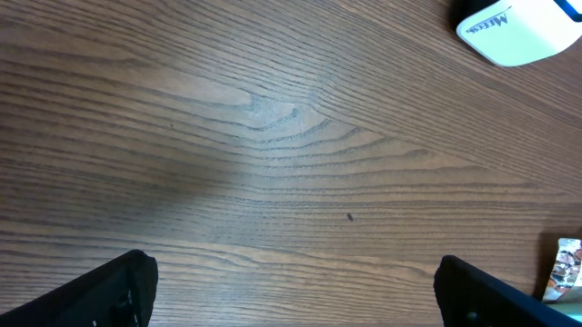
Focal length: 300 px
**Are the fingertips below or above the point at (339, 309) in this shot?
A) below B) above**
B

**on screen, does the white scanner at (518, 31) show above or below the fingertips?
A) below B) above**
B

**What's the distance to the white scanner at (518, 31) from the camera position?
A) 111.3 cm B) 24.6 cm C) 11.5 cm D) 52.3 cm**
B

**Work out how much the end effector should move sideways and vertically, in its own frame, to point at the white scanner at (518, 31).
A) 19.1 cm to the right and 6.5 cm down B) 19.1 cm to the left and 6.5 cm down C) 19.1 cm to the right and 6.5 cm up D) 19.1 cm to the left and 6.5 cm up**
C

